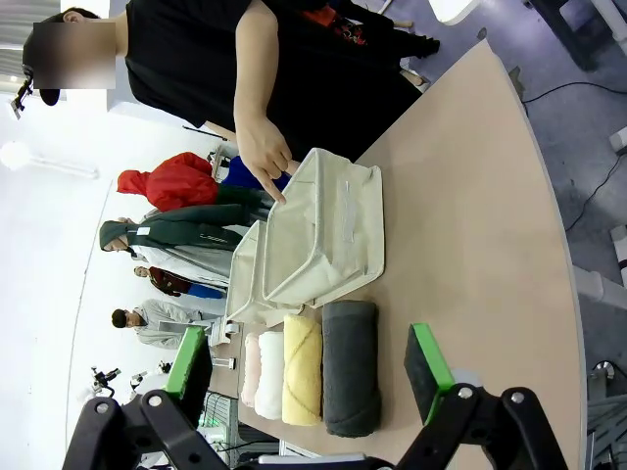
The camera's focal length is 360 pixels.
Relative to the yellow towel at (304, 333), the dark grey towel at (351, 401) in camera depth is closer.
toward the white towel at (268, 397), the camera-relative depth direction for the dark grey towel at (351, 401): farther
